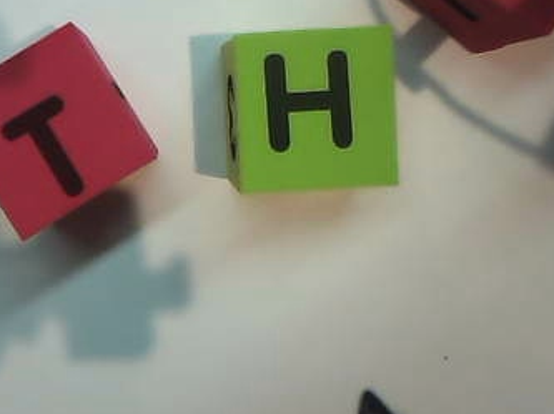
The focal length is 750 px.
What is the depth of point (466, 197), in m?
0.289
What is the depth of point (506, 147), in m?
0.290
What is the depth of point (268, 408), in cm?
28.7
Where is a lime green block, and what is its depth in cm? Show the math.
Location: (311, 93)
Endpoints: (306, 29), (314, 189)
Apparent size = √((314 - 306)² + (189 - 29)²) = 160 px
Real size ≈ 5.0 cm
Distance = focal length × real size / apparent size = 750 × 5.0 / 160 = 23.4 cm
